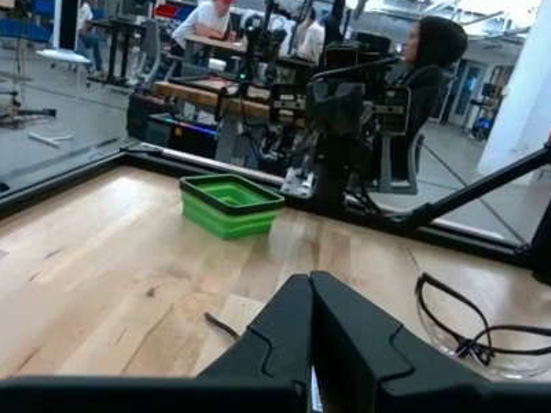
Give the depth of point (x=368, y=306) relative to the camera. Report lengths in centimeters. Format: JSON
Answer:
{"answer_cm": 8.2}
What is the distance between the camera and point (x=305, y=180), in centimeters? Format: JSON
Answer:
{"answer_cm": 80.7}
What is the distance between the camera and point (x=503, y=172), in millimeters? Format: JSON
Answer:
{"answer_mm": 746}
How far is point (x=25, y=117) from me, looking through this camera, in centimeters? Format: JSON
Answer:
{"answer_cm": 339.5}
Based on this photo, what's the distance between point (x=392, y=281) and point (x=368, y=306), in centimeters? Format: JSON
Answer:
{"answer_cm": 52.7}
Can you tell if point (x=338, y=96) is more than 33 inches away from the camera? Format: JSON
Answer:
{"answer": false}
